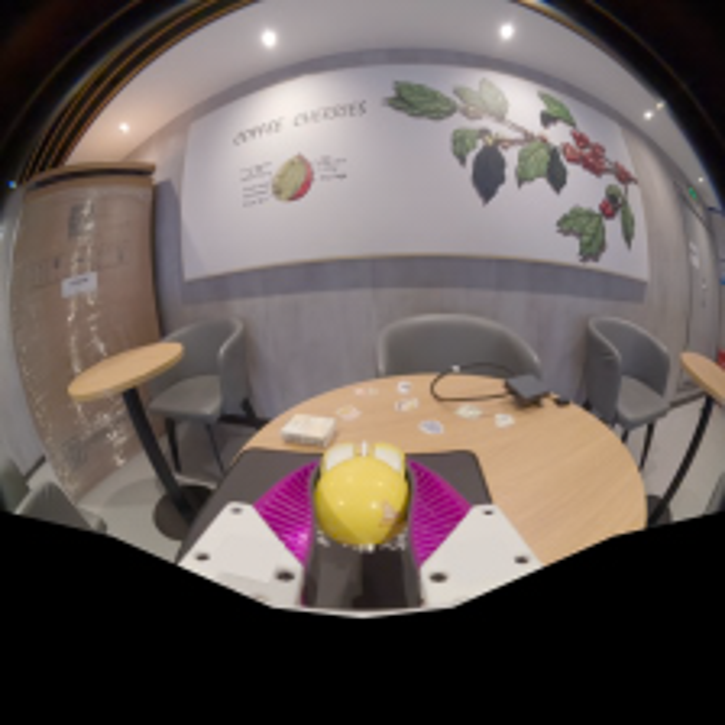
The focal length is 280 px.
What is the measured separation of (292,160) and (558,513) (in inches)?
62.72

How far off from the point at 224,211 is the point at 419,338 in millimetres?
1252

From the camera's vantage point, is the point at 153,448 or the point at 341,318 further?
the point at 341,318

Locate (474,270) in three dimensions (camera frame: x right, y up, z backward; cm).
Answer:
(54.2, 44.5, -126.1)

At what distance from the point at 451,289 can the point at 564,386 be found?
3.156 feet

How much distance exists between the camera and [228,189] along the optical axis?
1.224 metres

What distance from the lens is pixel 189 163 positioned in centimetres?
115.9

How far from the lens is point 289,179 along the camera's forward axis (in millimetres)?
1178

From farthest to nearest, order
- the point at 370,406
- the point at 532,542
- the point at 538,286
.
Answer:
the point at 538,286 → the point at 370,406 → the point at 532,542

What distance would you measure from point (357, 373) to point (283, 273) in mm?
681

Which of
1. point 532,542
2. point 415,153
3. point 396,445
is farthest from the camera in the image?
point 415,153

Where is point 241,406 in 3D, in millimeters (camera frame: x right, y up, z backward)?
(-773, -284, -1669)

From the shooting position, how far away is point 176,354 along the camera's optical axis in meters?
0.788

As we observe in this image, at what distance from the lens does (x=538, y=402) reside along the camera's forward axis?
416mm

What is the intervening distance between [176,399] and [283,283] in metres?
0.868

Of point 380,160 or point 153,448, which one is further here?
point 380,160

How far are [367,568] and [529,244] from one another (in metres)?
1.453

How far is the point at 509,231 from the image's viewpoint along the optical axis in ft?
3.693

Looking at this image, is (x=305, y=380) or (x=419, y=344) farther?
(x=305, y=380)

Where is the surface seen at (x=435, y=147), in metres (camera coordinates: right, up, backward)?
(0.342, 1.012, -1.017)

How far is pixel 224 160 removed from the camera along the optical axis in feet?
3.763

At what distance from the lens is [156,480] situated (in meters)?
1.253

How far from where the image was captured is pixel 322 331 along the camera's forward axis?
150.7 cm
